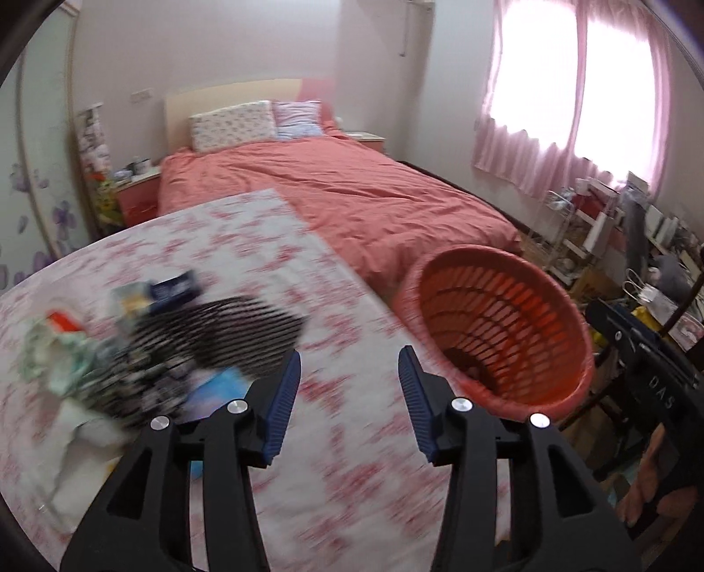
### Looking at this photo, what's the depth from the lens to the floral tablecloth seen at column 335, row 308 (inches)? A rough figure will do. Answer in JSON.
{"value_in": 10}

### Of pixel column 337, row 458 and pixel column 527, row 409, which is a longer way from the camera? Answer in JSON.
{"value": "pixel column 527, row 409"}

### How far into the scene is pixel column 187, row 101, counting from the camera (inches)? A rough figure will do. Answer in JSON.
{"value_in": 58}

